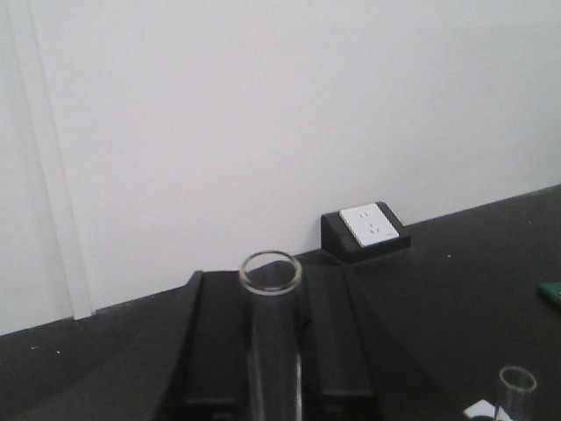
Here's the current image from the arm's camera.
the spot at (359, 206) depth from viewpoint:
84.3 centimeters
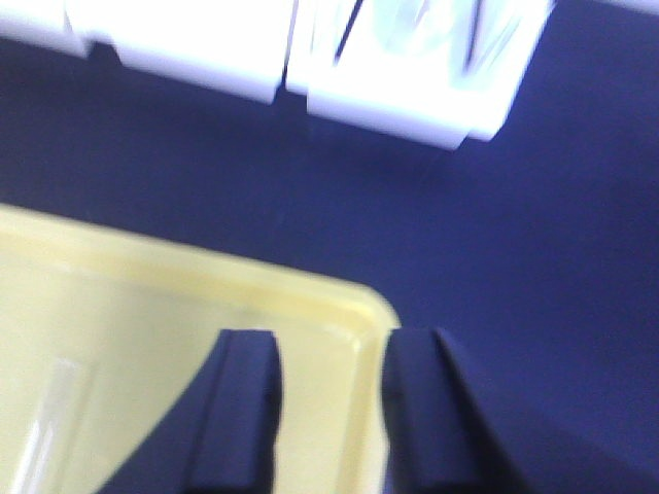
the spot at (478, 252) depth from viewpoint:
38.5 centimeters
